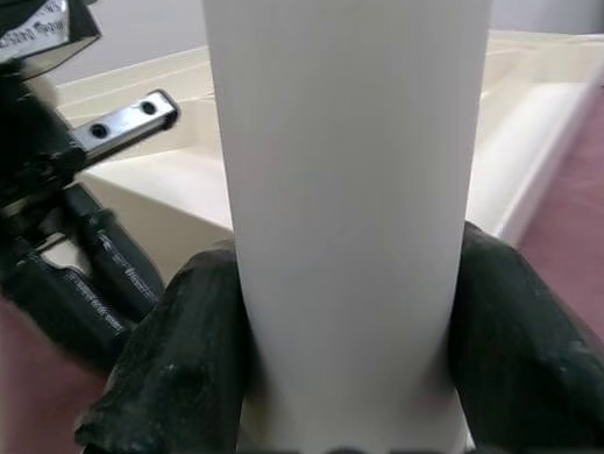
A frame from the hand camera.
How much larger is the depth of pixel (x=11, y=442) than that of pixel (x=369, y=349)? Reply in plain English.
The offset in depth of pixel (x=11, y=442) relative to pixel (x=369, y=349) is 3.3 in.
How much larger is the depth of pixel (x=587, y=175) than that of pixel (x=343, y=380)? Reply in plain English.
The offset in depth of pixel (x=587, y=175) relative to pixel (x=343, y=380) is 8.7 in.
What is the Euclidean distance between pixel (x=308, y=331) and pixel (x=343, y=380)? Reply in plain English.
Straight-line distance, pixel (x=308, y=331) to pixel (x=343, y=380): 0.4 in.
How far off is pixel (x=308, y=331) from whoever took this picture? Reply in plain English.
By my estimate, pixel (x=308, y=331) is 2.6 in from the camera.
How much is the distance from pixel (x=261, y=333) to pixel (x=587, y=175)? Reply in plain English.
A straight line from pixel (x=261, y=333) to pixel (x=587, y=175) would be 11.4 in long.
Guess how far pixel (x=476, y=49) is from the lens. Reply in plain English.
Along the camera's viewing axis, pixel (x=476, y=49) is 2.3 in out.
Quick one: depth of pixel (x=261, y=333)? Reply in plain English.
From the viewpoint of this photo, pixel (x=261, y=333) is 2.8 in away.
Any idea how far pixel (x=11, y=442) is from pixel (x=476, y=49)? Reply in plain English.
Pixel (x=11, y=442) and pixel (x=476, y=49) sit about 6.9 in from each other.
